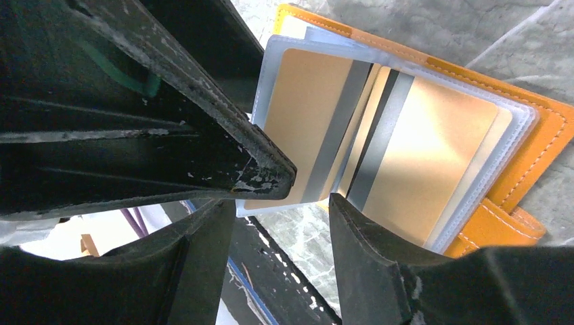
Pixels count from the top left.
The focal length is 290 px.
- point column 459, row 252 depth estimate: 12.8 cm
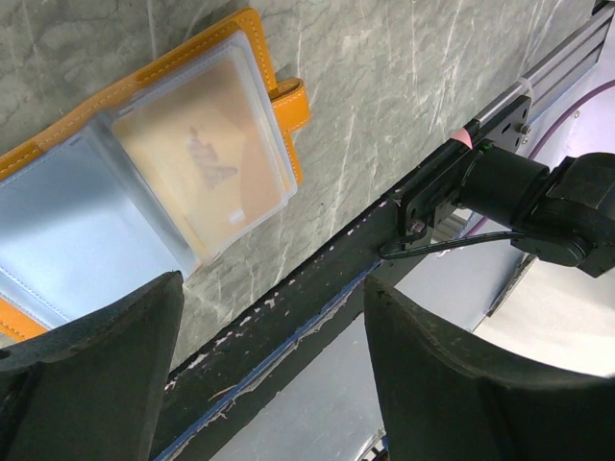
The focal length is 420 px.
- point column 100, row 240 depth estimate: 16.8 cm
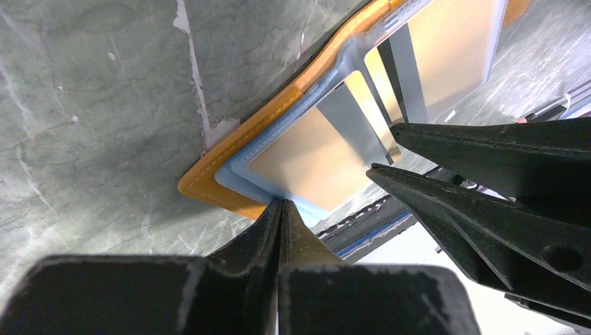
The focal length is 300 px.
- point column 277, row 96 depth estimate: 10.6 cm
